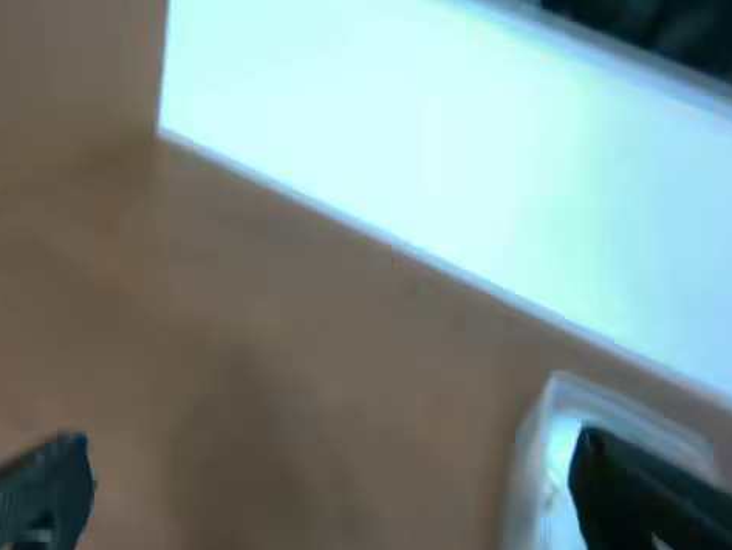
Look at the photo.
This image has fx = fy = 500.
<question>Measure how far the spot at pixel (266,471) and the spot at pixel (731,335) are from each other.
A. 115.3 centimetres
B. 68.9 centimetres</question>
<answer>B</answer>
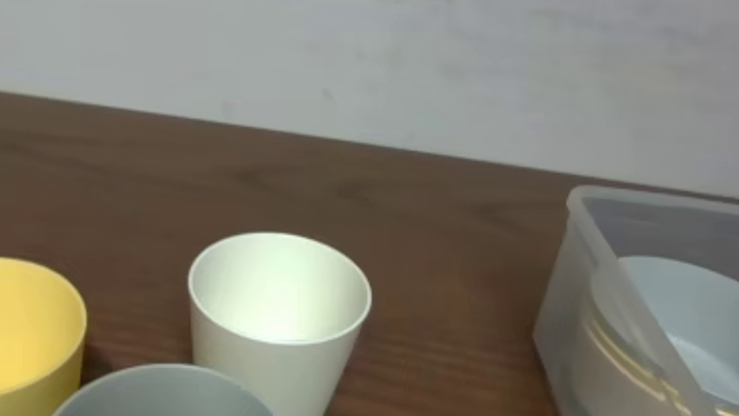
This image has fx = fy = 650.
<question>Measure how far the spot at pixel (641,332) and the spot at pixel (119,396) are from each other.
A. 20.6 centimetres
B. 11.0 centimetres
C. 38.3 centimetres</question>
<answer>A</answer>
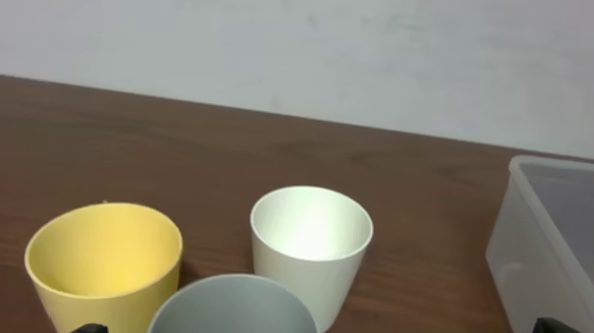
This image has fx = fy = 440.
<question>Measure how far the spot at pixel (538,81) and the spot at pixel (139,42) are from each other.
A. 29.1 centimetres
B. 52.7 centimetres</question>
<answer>B</answer>
